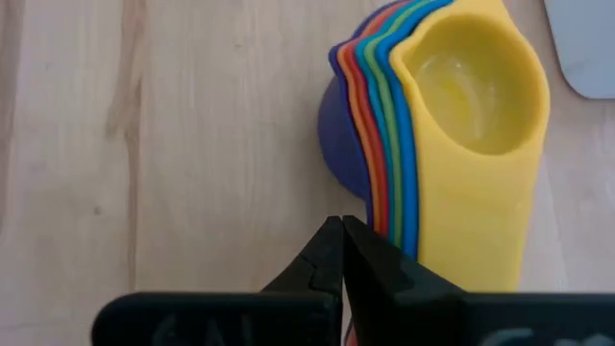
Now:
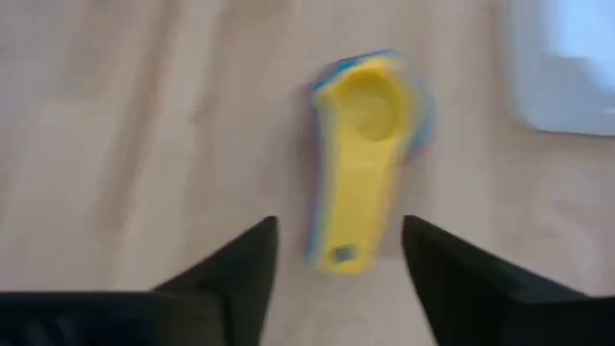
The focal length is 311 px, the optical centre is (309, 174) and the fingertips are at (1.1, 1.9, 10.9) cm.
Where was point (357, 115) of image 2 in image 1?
[434, 104]
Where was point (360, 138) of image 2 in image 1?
[461, 150]
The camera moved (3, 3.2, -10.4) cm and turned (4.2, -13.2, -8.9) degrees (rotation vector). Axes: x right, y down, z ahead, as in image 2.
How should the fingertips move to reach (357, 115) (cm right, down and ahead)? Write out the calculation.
Same point in image 1: (434, 104)
Lens distortion: small
With the camera's turn undone = (434, 104) rotated by (-4.2, 13.2, 8.9) degrees = (534, 148)
Shift in x = 534 - 357 = 177 px
Pixels from centre = 534 - 309 = 225 px
Depth = (focal length * move right - pixels from centre * move ahead) / shift = (311 * 3 - 225 * (-10.4)) / 177 = (933 - (-2340)) / 177 = 3273 / 177 = 18.5 cm
Right of the camera = (x - centre x) * depth / focal length = (357 - 309) * 18.5 / 311 = 2.9 cm
Down from the camera = (y - centre y) * depth / focal length = (115 - 174) * 18.5 / 311 = -3.5 cm
From the fingertips = (right, down, depth) - fingertips = (2.9, -3.5, 18.5) - (1.1, 1.9, 10.9) = (1.8, -5.4, 7.6) cm
If I closed now, would that point be between the fingertips? no
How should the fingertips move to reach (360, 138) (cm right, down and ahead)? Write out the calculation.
Same point in image 1: (461, 150)
Lens distortion: small
With the camera's turn undone = (461, 150) rotated by (-4.2, 13.2, 8.9) degrees = (563, 205)
Shift in x = 563 - 360 = 203 px
Pixels from centre = 563 - 309 = 254 px
Depth = (focal length * move right - pixels from centre * move ahead) / shift = (311 * 3 - 254 * (-10.4)) / 203 = (933 - (-2641.6)) / 203 = 3574.6 / 203 = 17.6 cm
Right of the camera = (x - centre x) * depth / focal length = (360 - 309) * 17.6 / 311 = 2.9 cm
Down from the camera = (y - centre y) * depth / focal length = (138 - 174) * 17.6 / 311 = -2.0 cm
From the fingertips = (right, down, depth) - fingertips = (2.9, -2.0, 17.6) - (1.1, 1.9, 10.9) = (1.8, -3.9, 6.7) cm
If I closed now, would that point be between the fingertips? no
